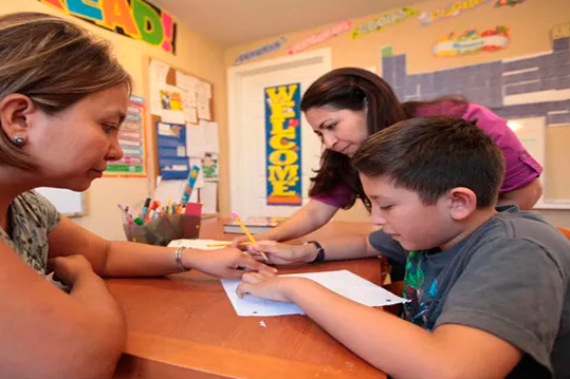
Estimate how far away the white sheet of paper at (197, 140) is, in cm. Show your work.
Endpoints: (195, 124), (195, 158)
Real span: about 26.4 cm
Span in pixels = 158 - 124 = 34 px
Focal length: about 350 px
Distance from the camera = focal length * real span / span in pixels = 350 * 26.4 / 34 = 271.8 cm
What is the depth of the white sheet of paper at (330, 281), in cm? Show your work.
Endpoints: (235, 313), (407, 299)
Real span: about 32.4 cm
Span in pixels = sqrt((407 - 235)^2 + (313 - 299)^2) = 173 px
Distance from the camera = focal length * real span / span in pixels = 350 * 32.4 / 173 = 65.5 cm
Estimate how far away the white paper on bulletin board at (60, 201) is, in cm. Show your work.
Endpoints: (36, 191), (85, 200)
Real span: about 26.5 cm
Span in pixels = sqrt((85 - 36)^2 + (200 - 191)^2) = 50 px
Distance from the camera = focal length * real span / span in pixels = 350 * 26.5 / 50 = 185.5 cm
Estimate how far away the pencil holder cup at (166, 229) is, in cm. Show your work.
Endpoints: (125, 235), (200, 224)
Real span: about 24.4 cm
Span in pixels = sqrt((200 - 125)^2 + (235 - 224)^2) = 76 px
Distance from the camera = focal length * real span / span in pixels = 350 * 24.4 / 76 = 112.4 cm
